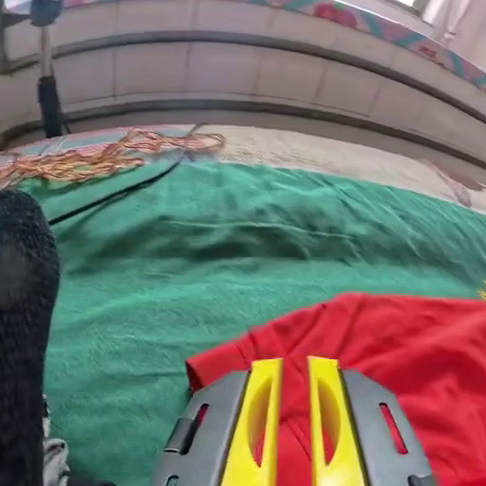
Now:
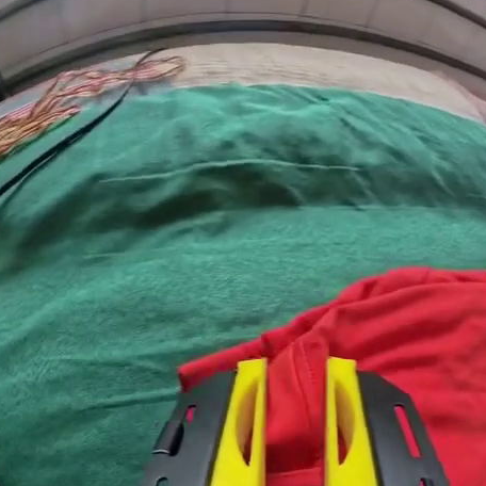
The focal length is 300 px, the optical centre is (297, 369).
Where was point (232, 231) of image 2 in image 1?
[259, 272]
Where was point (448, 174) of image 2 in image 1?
[420, 243]
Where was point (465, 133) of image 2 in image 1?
[438, 212]
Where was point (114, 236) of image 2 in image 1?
[172, 262]
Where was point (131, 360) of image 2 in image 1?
[181, 345]
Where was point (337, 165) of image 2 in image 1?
[336, 233]
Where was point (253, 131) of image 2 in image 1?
[278, 204]
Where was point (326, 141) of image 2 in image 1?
[329, 215]
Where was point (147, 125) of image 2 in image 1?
[201, 187]
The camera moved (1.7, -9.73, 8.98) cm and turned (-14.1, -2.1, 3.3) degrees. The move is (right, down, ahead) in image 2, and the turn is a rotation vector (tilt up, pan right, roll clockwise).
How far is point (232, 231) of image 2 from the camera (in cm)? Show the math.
Match in image 1: (259, 272)
Lens distortion: too large to triangulate
Depth ~ 30.2 cm
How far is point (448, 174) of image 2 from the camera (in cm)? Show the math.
Match in image 1: (420, 243)
Lens distortion: too large to triangulate
Depth ~ 38.0 cm
